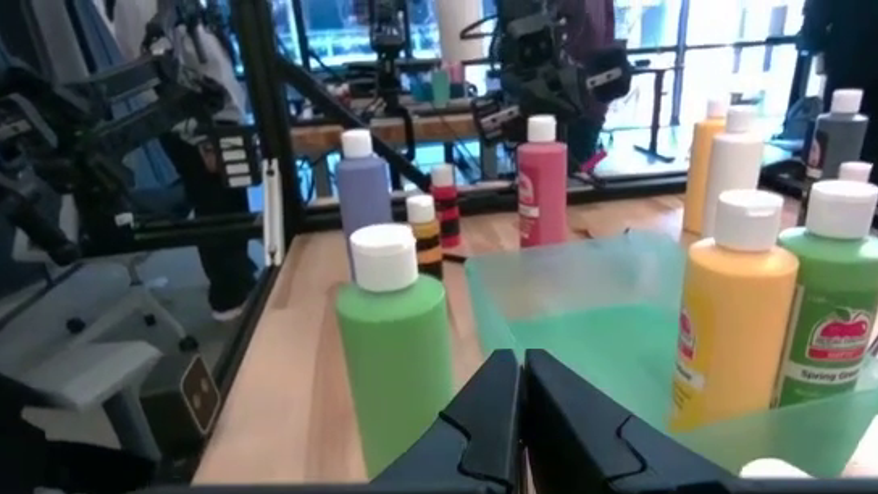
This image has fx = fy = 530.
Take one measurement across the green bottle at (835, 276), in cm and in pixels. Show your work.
Physical size: about 10.8 cm
Edges: (833, 394), (838, 181)
Size in pixels = sqrt((838 - 833)^2 + (394 - 181)^2) = 213 px
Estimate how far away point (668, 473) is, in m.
0.060
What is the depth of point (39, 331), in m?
2.302
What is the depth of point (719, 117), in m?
0.604
